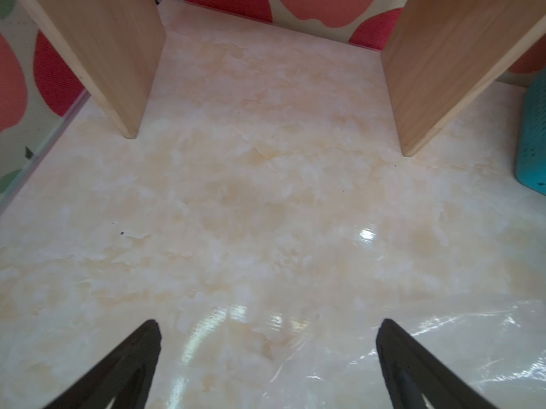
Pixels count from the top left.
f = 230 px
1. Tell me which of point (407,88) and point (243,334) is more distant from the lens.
point (407,88)
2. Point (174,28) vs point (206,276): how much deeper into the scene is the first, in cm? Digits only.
14.5
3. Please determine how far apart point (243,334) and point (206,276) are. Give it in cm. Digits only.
6.7
